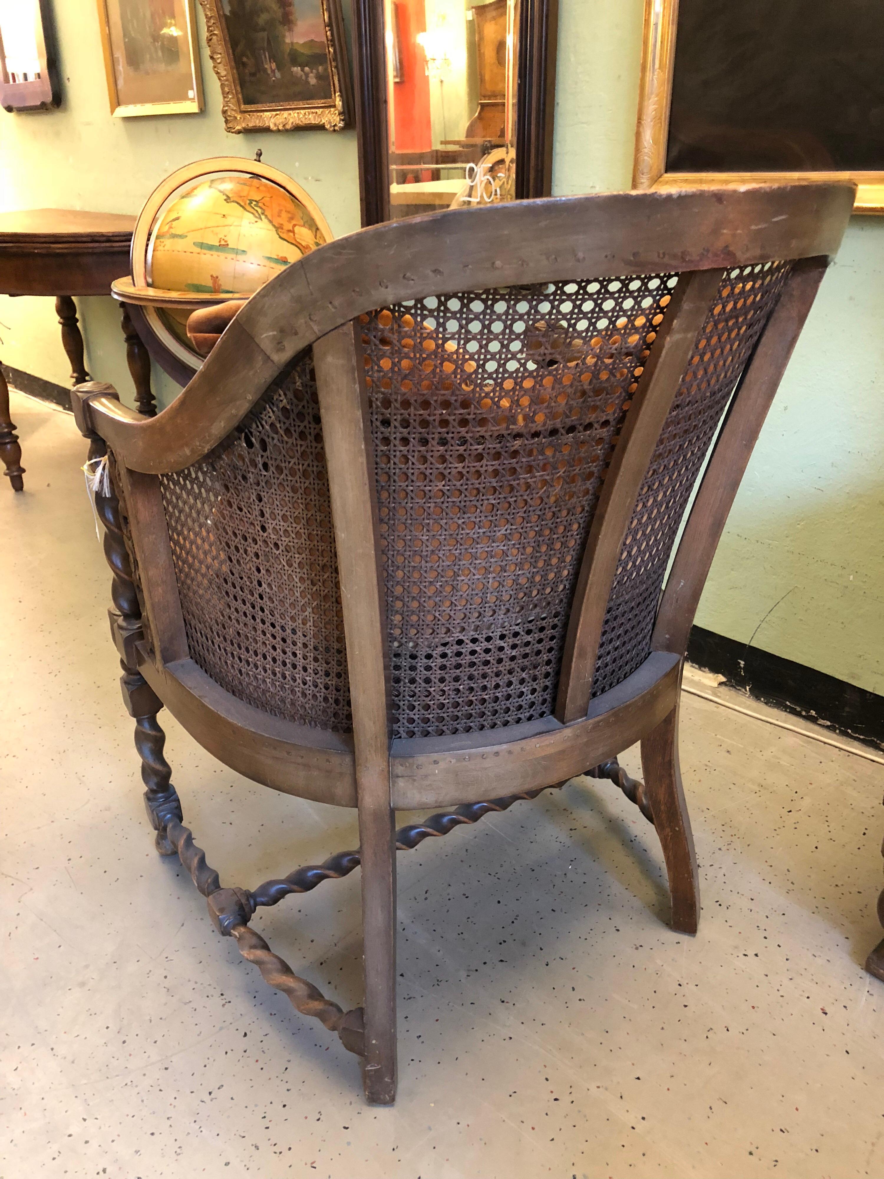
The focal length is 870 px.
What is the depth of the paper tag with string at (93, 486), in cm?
128.3
